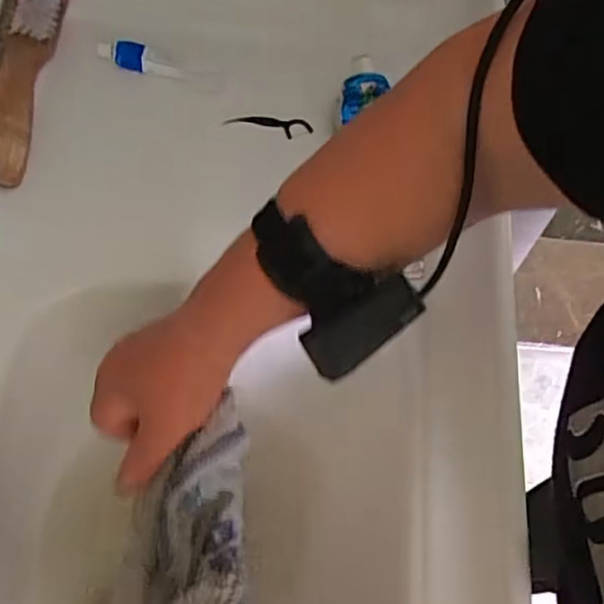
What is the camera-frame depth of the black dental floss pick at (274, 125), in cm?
52.2
